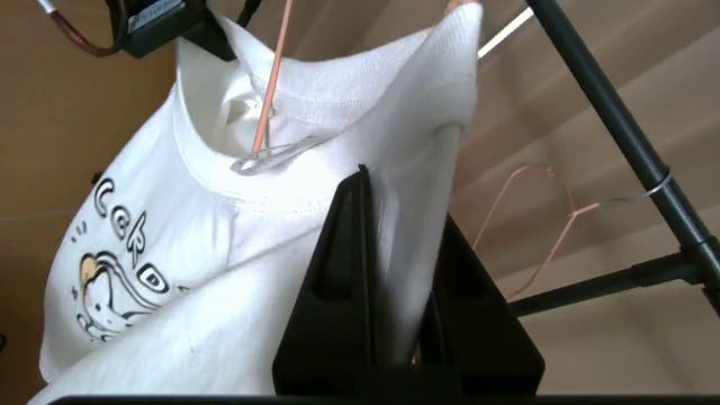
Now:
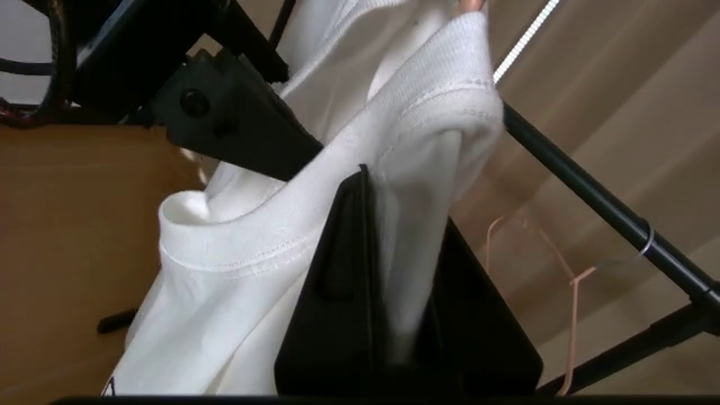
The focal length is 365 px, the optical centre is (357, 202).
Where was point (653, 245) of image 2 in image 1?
[663, 188]
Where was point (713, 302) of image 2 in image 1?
[703, 253]
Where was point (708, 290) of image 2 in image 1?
[701, 242]
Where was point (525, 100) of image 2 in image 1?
[580, 19]
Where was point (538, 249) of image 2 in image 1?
[543, 181]
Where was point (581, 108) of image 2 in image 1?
[638, 39]
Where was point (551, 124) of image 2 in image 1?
[599, 52]
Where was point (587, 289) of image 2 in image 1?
[578, 228]
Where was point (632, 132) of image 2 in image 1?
[684, 76]
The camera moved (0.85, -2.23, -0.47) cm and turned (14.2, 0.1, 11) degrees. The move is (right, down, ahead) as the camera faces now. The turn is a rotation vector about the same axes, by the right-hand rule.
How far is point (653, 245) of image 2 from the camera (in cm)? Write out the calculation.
Match in image 1: (663, 188)
Lens distortion: small
Corrected for the turn = (663, 188) rotated by (-14.2, -0.1, -11) degrees = (663, 220)
Parallax in y = 220 - 245 = -25 px
Pixels from centre = 220 - 202 = 18 px
Depth = (focal length * move down - pixels from centre * move ahead) / parallax = (365 * (-2.23) - 18 * (-0.47)) / (-25) = (-813.95 - (-8.46)) / (-25) = -805.49 / (-25) = 32.2 cm
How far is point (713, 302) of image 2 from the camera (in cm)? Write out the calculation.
Match in image 1: (703, 253)
Lens distortion: small
Corrected for the turn = (703, 253) rotated by (-14.2, -0.1, -11) degrees = (729, 277)
Parallax in y = 277 - 302 = -25 px
Pixels from centre = 277 - 202 = 75 px
Depth = (focal length * move down - pixels from centre * move ahead) / parallax = (365 * (-2.23) - 75 * (-0.47)) / (-25) = (-813.95 - (-35.25)) / (-25) = -778.7 / (-25) = 31.1 cm
